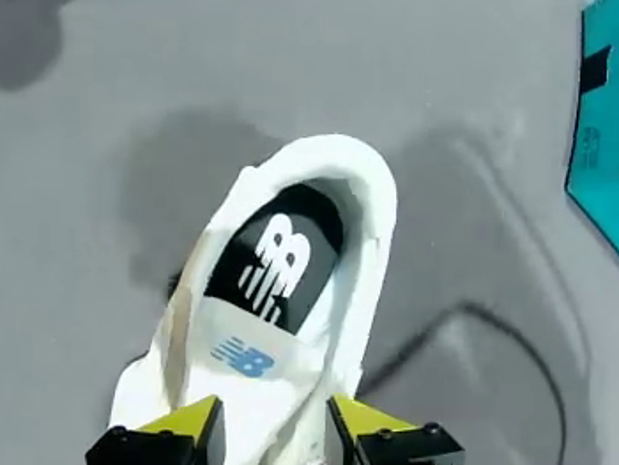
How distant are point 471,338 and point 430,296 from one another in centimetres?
5.3

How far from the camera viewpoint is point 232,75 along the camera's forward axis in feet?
0.800

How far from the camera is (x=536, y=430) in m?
0.278

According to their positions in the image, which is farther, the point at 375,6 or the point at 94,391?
the point at 375,6

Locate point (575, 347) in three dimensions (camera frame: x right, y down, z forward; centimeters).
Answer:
(26.9, 10.6, 29.2)

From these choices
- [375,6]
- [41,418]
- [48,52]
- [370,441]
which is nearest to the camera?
[370,441]

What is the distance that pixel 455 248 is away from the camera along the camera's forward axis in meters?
0.267

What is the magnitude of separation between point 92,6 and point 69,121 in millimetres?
107

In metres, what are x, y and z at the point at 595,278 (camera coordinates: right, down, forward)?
(0.296, 0.039, 0.302)

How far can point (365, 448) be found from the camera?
0.076 metres

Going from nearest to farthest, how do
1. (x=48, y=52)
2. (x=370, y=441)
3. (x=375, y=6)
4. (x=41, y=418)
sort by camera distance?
(x=370, y=441) < (x=41, y=418) < (x=48, y=52) < (x=375, y=6)

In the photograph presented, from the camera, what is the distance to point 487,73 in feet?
0.943

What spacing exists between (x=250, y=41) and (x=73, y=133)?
0.468 ft

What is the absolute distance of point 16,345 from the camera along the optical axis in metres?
0.197

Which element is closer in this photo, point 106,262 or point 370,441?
point 370,441

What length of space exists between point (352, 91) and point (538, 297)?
0.761ft

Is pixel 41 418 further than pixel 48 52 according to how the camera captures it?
No

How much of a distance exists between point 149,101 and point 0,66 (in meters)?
0.150

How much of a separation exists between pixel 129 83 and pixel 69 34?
0.264 feet

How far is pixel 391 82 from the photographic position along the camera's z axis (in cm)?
26.7

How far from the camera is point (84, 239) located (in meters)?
0.216

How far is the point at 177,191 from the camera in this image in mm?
231

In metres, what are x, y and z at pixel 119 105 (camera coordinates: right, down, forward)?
(-0.129, -0.091, 0.227)
